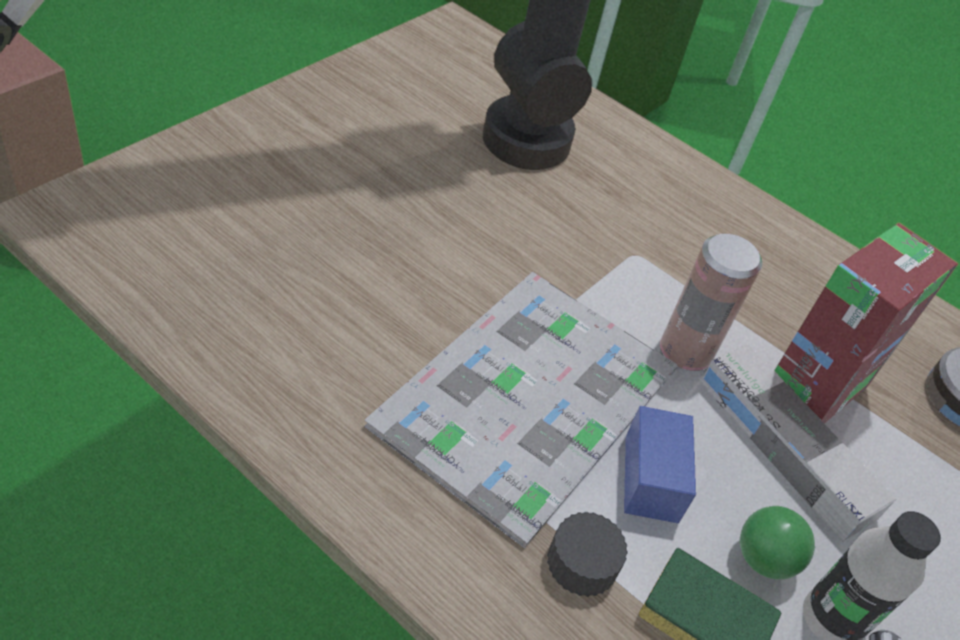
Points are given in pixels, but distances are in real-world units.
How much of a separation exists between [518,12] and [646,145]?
54.74 inches

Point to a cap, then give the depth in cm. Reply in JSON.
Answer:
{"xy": [587, 553], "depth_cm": 71.1}

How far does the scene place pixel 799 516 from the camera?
28.86 inches

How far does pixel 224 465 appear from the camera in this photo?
149.4cm

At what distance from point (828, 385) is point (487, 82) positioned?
0.566 m

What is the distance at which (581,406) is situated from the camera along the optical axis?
32.61 inches

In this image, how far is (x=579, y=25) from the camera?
952mm

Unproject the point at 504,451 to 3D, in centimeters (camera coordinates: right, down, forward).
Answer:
(2.0, 10.9, 78.4)

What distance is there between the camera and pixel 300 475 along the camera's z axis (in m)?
0.752

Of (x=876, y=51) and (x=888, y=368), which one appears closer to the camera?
(x=888, y=368)

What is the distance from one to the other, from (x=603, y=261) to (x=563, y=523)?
1.099 feet

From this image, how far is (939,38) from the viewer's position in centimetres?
281.8

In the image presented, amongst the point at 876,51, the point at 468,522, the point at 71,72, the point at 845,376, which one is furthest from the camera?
the point at 876,51

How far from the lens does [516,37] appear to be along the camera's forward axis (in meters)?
1.000

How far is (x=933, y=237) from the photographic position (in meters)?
2.165

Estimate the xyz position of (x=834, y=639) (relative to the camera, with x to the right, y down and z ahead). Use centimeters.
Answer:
(26.9, 24.2, 71.5)

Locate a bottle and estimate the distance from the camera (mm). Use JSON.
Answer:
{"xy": [871, 578], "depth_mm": 657}

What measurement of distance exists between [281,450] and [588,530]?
0.832ft

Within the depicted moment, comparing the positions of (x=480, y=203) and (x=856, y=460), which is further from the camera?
(x=480, y=203)
